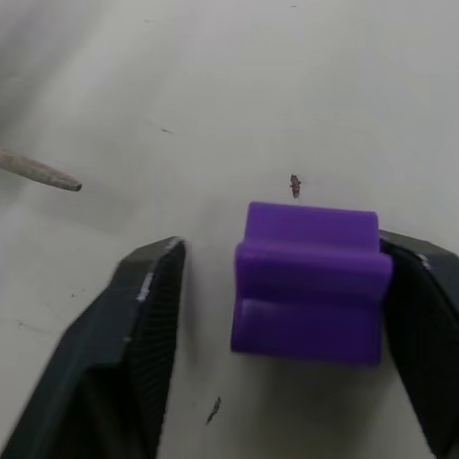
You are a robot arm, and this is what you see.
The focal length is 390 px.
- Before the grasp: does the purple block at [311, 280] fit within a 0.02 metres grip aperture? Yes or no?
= no
